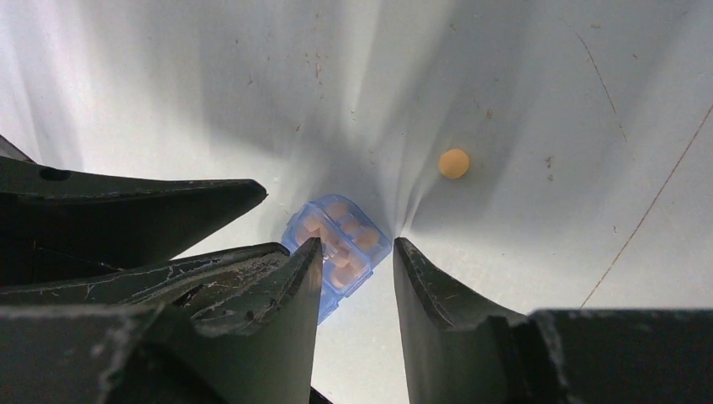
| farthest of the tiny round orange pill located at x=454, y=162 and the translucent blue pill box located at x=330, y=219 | translucent blue pill box |
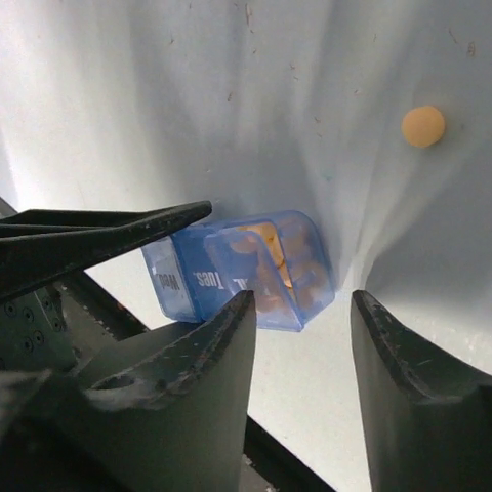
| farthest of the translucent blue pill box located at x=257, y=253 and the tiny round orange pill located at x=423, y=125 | translucent blue pill box |
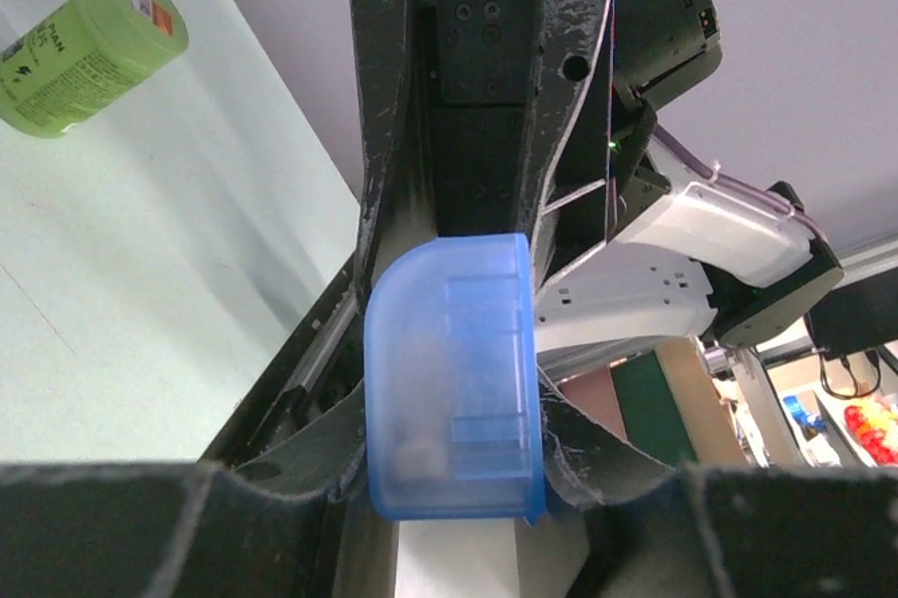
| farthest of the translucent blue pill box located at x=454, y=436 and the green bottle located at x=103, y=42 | green bottle |
